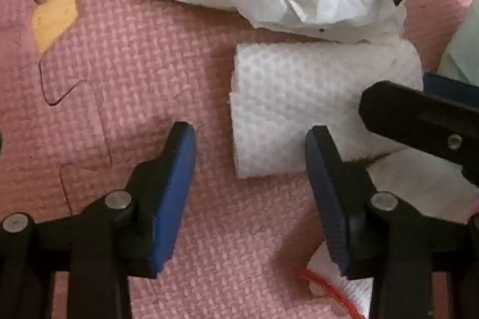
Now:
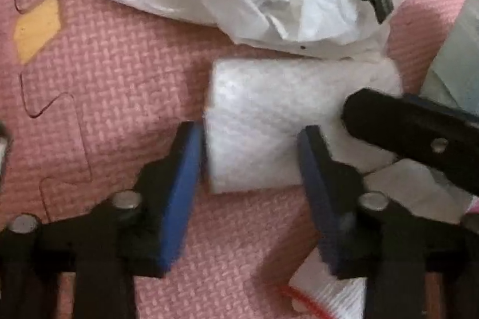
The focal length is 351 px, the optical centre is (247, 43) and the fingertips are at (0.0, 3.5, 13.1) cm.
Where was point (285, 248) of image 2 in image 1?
[302, 233]
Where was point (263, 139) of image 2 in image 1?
[286, 124]
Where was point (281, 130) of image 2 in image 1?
[305, 115]
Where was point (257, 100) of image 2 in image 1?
[280, 85]
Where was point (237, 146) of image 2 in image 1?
[261, 131]
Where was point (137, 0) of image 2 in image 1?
out of view
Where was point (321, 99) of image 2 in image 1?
[342, 83]
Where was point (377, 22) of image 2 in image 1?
[393, 4]
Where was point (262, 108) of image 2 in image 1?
[285, 94]
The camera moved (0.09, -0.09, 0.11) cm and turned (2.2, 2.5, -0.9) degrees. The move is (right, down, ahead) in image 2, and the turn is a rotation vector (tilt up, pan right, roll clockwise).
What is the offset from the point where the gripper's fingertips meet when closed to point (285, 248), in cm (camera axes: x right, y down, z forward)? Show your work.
Match in image 1: (302, 233)
Lens distortion: too large to triangulate
Depth ~ 12.7 cm
Right of the camera ~ 1.6 cm
Down from the camera ~ 8.5 cm
Offset = (right, down, depth) - fingertips = (1.6, 8.5, 12.7) - (0.0, 3.5, 13.1) = (1.6, 5.0, -0.4) cm
Would the fingertips close on that exact spot? no
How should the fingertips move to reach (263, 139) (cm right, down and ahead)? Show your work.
Match in image 1: (286, 124)
Lens distortion: small
Without the rotation = (286, 124) rotated by (-2.2, -2.5, 0.9) degrees = (269, 138)
Disparity in x = 269 - 263 = 6 px, too small to triangulate
Depth ~ 11.9 cm
Right of the camera = (x - centre x) * depth / focal length = (263 - 247) * 11.9 / 351 = 0.5 cm
Down from the camera = (y - centre y) * depth / focal length = (139 - 43) * 11.9 / 351 = 3.3 cm
Offset = (right, down, depth) - fingertips = (0.5, 3.3, 11.9) - (0.0, 3.5, 13.1) = (0.5, -0.2, -1.2) cm
Would the fingertips close on that exact spot? yes
